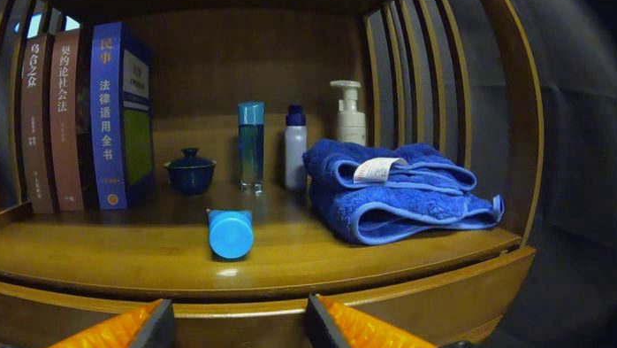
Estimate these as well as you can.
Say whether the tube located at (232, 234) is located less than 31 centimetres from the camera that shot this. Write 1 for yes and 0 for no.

1

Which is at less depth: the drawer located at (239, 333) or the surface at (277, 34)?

drawer located at (239, 333)

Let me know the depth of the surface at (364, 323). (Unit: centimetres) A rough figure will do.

11

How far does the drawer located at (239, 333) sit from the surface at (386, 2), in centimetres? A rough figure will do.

57

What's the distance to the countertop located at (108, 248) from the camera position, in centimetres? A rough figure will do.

19

